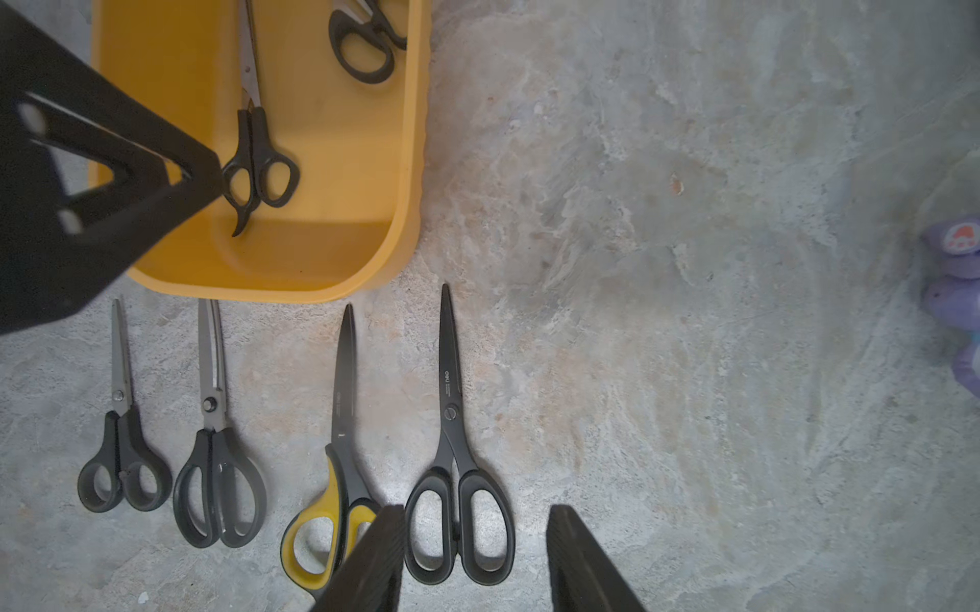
> How far away along the pointing direction is the large all-black scissors at (x=454, y=449) from the gripper fingertips, in inches?
Approx. 3.9 inches.
> so is the large all-black scissors at (x=454, y=449) left of the tool tip or what
Yes.
